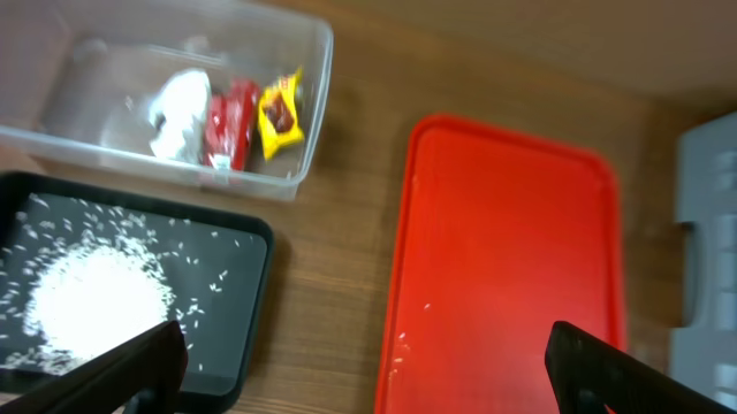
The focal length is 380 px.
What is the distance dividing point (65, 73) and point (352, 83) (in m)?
0.33

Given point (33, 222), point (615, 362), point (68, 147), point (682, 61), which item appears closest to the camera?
point (615, 362)

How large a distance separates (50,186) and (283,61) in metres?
0.28

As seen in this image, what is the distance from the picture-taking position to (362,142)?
468 millimetres

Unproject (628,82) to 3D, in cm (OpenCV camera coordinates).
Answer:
(39.4, -19.2, 56.4)

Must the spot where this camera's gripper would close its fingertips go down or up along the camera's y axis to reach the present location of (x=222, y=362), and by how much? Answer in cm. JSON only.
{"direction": "down", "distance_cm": 12.1}

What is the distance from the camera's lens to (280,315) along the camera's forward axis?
1.297ft

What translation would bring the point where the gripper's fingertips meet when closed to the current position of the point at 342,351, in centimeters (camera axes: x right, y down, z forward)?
(-2.8, 11.9, 30.3)

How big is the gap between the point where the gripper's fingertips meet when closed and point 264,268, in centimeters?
32.3

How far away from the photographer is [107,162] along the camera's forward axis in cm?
35.8

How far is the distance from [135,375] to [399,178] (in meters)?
0.40

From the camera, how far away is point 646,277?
499 mm

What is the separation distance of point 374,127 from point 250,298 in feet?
0.83

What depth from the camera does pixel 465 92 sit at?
0.52 metres

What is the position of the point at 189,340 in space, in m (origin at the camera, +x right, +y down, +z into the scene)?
(-0.179, 0.132, 0.369)

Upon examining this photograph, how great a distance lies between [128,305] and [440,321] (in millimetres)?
326

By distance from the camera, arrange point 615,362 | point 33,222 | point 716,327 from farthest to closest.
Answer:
point 716,327 → point 33,222 → point 615,362

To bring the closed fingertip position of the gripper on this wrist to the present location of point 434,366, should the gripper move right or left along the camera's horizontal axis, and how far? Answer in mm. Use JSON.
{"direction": "right", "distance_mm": 72}

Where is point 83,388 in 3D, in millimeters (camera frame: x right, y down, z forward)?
(-49, 31, 63)

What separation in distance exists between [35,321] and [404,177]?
15.81 inches

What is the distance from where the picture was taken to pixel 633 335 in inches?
18.57

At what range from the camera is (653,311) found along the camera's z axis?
1.597ft

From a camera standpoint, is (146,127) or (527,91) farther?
(527,91)

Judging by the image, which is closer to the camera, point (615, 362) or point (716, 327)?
point (615, 362)

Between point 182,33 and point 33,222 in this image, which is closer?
point 33,222

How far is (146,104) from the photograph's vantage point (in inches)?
16.78

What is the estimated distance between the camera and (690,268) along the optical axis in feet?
1.67
